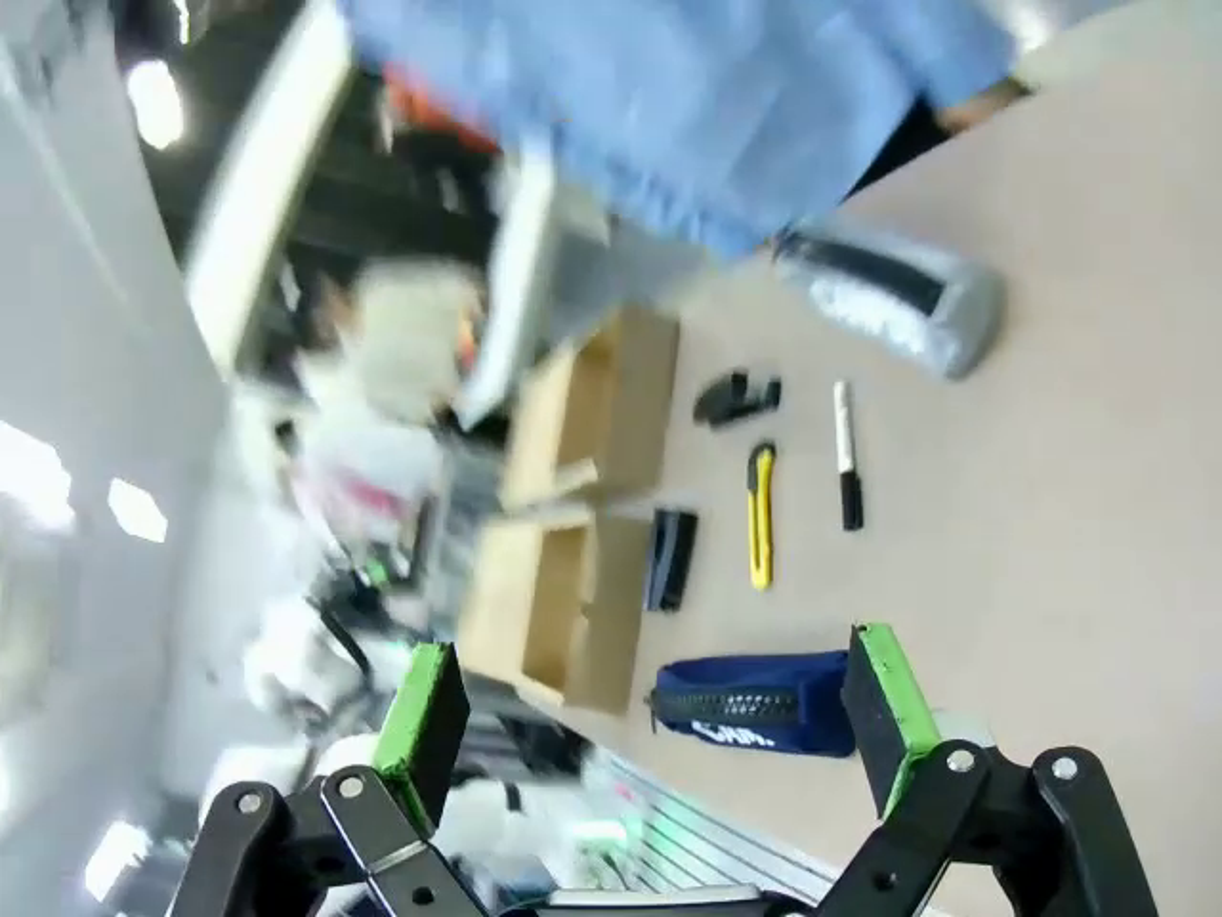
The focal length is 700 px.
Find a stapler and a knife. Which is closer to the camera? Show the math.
Stapler: pixel (674, 558), depth ≈ 76.4 cm
Knife: pixel (762, 518), depth ≈ 65.3 cm
Compare the depths: 65.3 < 76.4
Answer: knife
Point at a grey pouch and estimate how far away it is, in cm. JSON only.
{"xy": [900, 295], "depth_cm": 44.2}
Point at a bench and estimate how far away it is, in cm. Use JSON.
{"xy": [1072, 518], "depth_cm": 35.8}
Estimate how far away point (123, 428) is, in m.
3.157
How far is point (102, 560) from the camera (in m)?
3.067
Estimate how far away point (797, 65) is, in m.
0.598
